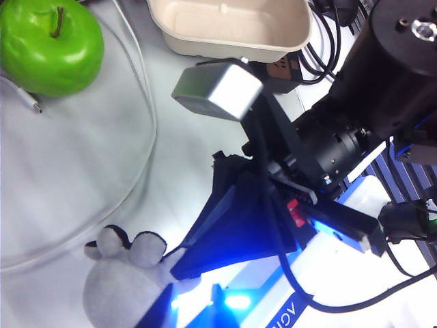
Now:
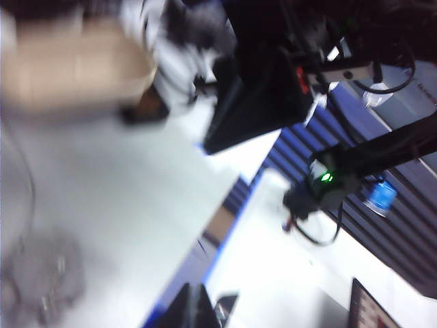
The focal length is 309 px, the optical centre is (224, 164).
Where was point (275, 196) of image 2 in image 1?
[372, 208]
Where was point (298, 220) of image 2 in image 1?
[390, 243]
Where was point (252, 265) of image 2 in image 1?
[332, 275]
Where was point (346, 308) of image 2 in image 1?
out of view
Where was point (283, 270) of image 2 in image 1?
[359, 290]
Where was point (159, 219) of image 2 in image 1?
hidden
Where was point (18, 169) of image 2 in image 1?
[146, 101]
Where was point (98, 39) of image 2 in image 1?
out of view
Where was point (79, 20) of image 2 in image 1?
out of view
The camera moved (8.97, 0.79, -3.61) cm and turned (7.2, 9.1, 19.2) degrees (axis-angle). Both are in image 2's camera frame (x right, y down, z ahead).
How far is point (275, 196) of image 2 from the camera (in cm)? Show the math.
In image 1: (372, 208)
Lens distortion: small
With the camera's turn undone = (372, 208) rotated by (-7.2, -9.1, -19.2) degrees = (330, 202)
Disparity in x = 330 − 275 = 55 px
Pixels from centre = 330 − 224 = 106 px
Depth = (focal length × move right − pixels from centre × move ahead) / disparity = (309 × 8.97 − 106 × (-3.61)) / 55 = (2771.73 − (-382.66)) / 55 = 3154.39 / 55 = 57.4 cm
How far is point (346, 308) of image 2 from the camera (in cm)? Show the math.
In image 1: out of view, so can't triangulate
Depth by eye ≈ 52.9 cm
